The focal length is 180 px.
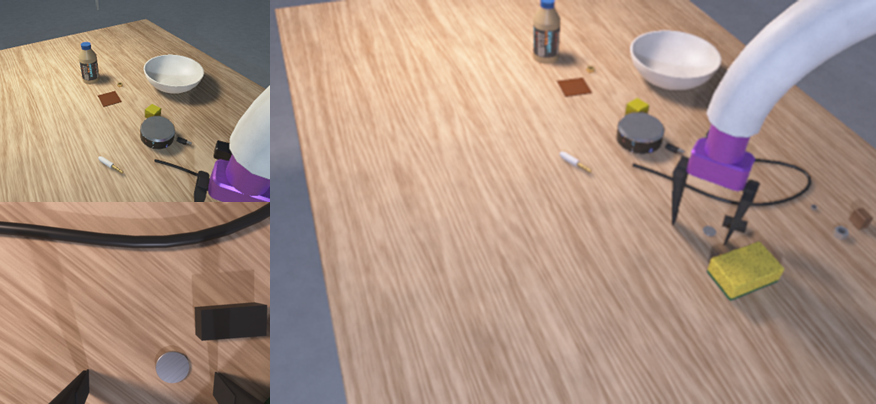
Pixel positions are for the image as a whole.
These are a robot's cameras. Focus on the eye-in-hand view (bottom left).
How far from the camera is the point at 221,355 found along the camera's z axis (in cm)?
11.4

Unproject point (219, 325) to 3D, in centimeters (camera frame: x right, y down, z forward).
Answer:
(4.7, 1.3, 10.0)

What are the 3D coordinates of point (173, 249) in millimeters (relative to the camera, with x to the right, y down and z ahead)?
(22, -31, 104)

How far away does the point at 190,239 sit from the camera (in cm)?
9.7

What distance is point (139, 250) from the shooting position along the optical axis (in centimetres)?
10.4

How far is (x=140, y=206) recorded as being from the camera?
101mm

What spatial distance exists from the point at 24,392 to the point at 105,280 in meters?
0.091

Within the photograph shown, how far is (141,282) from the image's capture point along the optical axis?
0.107 m

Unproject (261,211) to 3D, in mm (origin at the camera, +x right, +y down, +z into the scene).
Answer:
(67, -49, 95)

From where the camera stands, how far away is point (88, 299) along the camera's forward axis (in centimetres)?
10.8

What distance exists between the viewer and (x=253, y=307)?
0.099 m

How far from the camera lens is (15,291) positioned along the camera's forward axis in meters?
0.107

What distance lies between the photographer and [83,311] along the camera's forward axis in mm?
109
